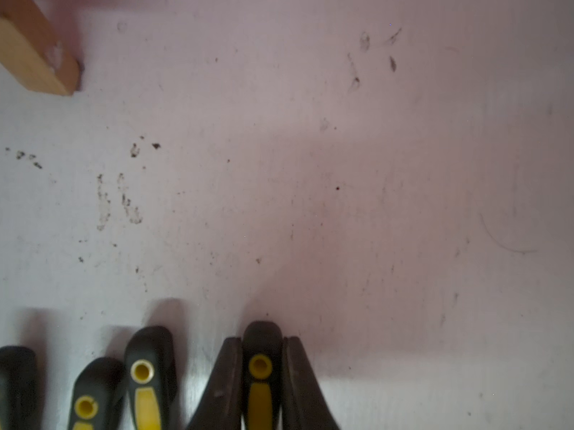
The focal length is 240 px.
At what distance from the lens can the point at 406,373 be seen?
10.8 cm

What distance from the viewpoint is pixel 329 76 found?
0.103m

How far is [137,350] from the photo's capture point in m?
0.082

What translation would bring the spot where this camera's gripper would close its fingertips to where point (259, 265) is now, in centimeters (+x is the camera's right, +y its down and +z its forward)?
(-0.5, -3.1, 0.5)

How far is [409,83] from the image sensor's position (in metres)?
0.108

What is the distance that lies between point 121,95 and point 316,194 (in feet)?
0.291

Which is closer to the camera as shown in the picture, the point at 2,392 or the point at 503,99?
the point at 2,392

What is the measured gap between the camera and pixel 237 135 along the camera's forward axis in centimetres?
9.9

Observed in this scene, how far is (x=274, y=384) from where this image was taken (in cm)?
8.1

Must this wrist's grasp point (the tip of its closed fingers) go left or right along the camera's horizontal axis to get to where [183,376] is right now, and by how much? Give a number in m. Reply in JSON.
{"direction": "left", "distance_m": 0.036}

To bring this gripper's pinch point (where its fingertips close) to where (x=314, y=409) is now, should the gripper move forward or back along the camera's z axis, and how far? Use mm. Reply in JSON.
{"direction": "back", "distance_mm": 34}

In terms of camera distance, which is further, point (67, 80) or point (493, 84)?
point (493, 84)

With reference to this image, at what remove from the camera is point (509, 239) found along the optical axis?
0.113m

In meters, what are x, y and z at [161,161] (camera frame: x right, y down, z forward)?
(-0.052, -0.021, 0.095)

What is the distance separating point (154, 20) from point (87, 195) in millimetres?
72

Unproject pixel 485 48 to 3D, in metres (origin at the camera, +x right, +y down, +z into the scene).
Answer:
(0.085, -0.067, 0.111)

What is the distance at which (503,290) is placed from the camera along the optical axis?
113mm

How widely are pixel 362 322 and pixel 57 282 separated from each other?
0.127 meters

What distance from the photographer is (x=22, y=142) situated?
88 millimetres

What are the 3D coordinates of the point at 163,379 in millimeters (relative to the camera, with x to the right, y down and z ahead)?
(-46, 57, 86)

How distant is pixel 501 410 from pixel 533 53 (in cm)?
14.6

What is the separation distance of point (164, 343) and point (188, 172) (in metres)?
0.063

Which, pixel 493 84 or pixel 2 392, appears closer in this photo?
pixel 2 392

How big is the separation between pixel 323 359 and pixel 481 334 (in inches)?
2.74

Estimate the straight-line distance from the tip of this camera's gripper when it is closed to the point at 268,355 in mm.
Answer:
14
